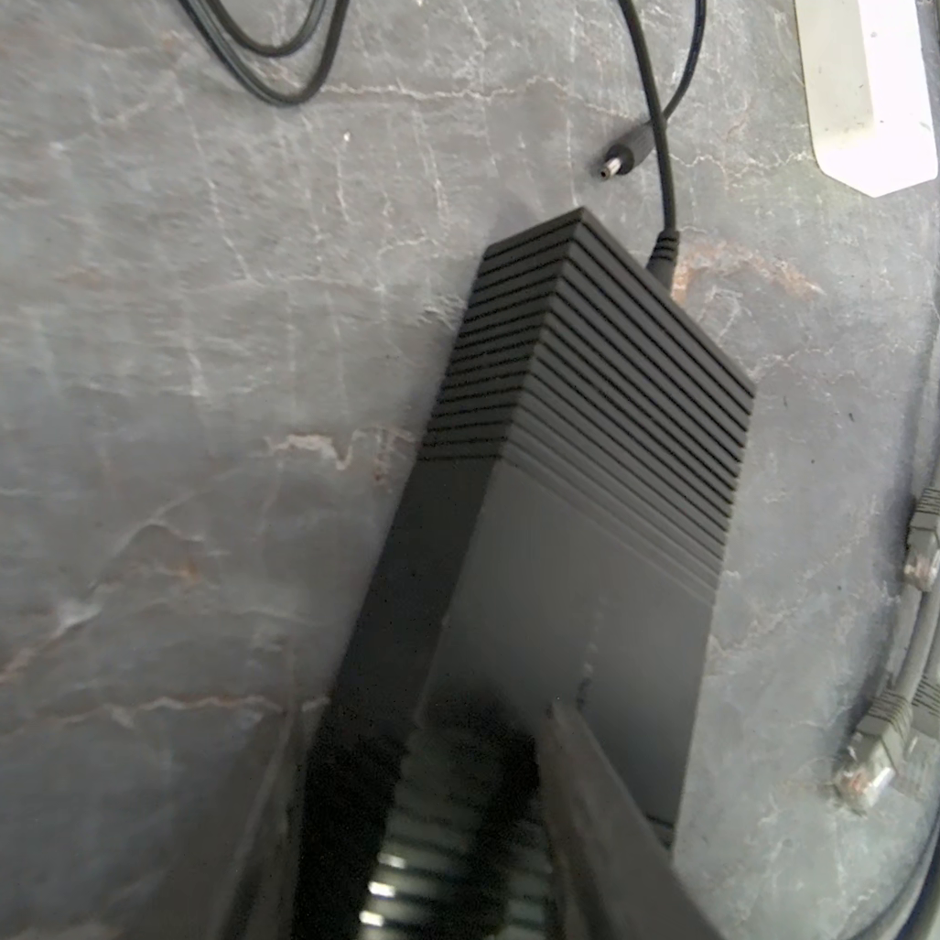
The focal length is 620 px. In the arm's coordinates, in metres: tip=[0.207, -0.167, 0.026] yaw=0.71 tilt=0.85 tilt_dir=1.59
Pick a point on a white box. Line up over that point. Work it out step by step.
White box: at (872, 136)
Going straight down, the gripper lands at: (399, 753)
Gap right in the image ≈ 0.214 m
Gap up in the image ≈ 0.162 m
Image right, in the arm's axes = (cos(yaw), sin(yaw)) = (cos(0.71), sin(0.71)) = (0.758, 0.652)
Image up, in the arm's axes = (-sin(yaw), cos(yaw)) = (-0.652, 0.758)
Move = gap right × image right + gap up × image up = 0.214 × (0.758, 0.652) + 0.162 × (-0.652, 0.758) = (0.057, 0.262) m
Goal = tip + move = (0.207, -0.167) + (0.057, 0.262) = (0.264, 0.095) m
Distance to move = √(0.057² + 0.262²) = 0.268 m
Lined up already (within 0.02 m)? 0.268 ≥ 0.02, so no
